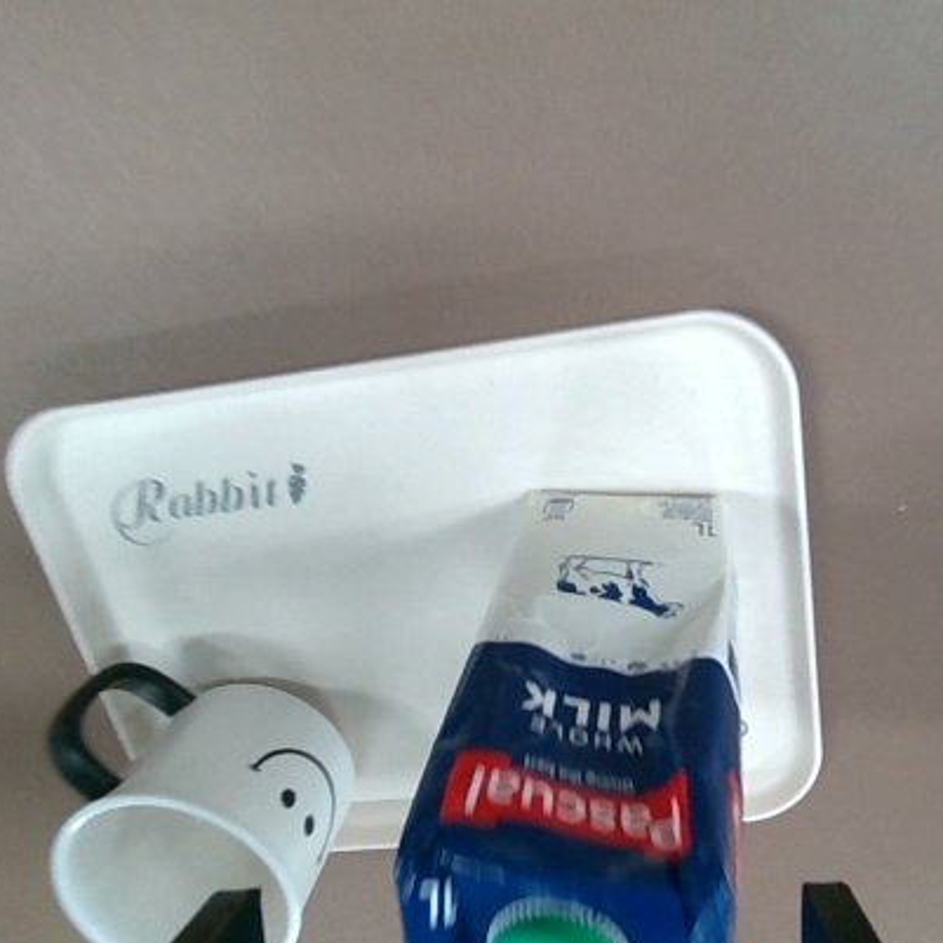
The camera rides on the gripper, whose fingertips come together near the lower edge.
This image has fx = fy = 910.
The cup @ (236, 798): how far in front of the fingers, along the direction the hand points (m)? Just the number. 0.163
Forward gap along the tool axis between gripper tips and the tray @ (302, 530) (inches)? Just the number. 8.3
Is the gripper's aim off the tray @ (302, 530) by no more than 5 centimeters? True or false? False.
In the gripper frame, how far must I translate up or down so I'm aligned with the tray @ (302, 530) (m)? up: 0.051
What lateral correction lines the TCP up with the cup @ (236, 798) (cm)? left: 11.8
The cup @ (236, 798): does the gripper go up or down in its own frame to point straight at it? down
